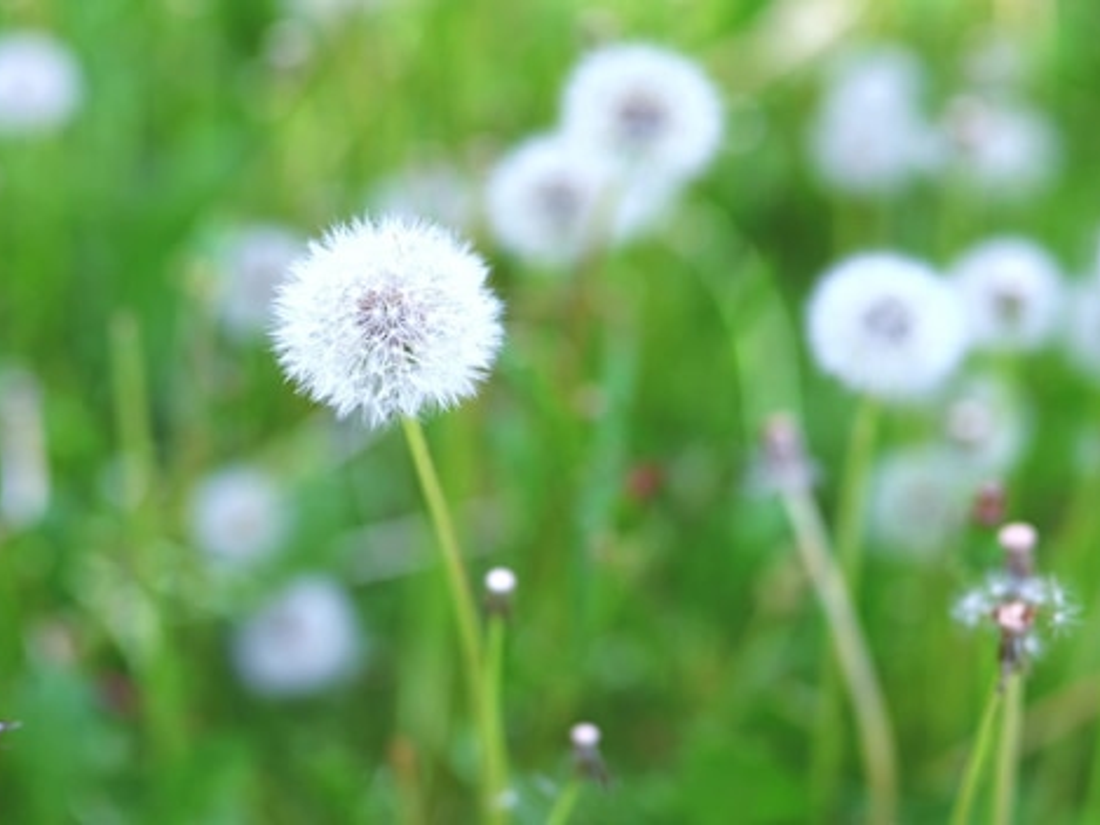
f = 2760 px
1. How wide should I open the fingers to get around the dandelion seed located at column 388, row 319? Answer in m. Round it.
0.05 meters
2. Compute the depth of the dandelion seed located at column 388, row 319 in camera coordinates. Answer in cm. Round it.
57 centimeters
